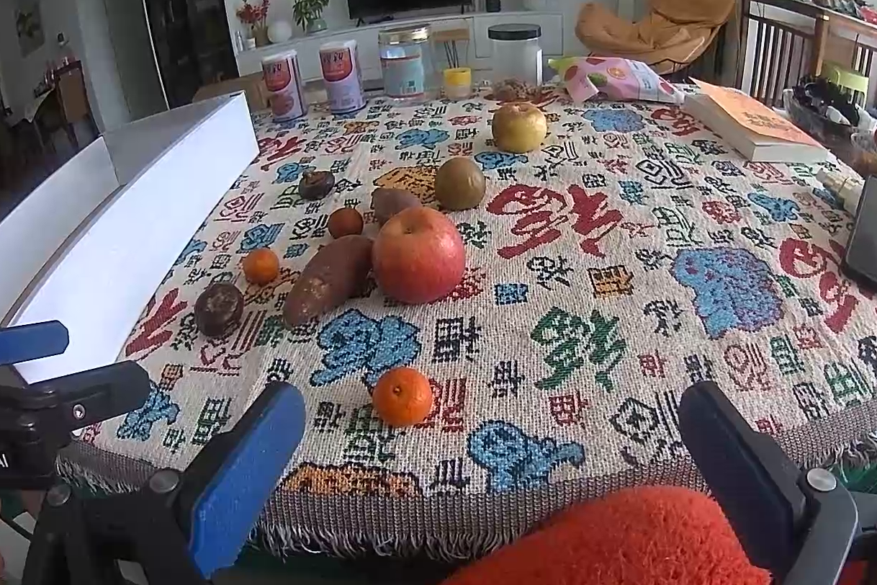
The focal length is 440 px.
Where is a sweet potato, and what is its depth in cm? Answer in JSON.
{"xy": [336, 272], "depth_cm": 30.2}
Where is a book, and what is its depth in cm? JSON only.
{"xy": [736, 117], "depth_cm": 50.8}
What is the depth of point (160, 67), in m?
2.642
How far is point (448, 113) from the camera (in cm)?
64.6
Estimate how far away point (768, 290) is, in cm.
30.0
